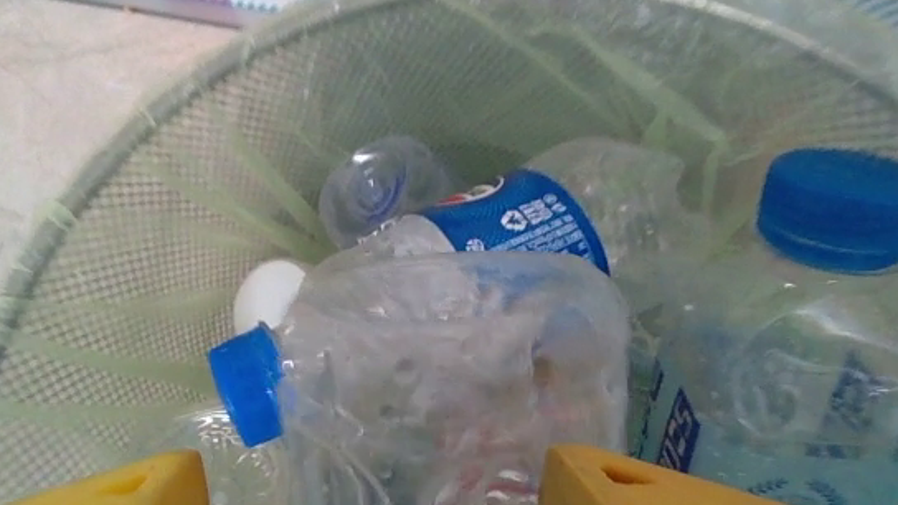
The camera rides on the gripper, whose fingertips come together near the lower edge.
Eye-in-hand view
[INFO] distance, fingertips to the blue cap at (829, 200) (meters): 0.13
[INFO] the blue-capped bottle at (775, 385) forward distance from tips along the tool axis (meters): 0.06
[INFO] the blue-capped bottle at (775, 385) left-right offset from the gripper axis (meters; positive means right): 0.10
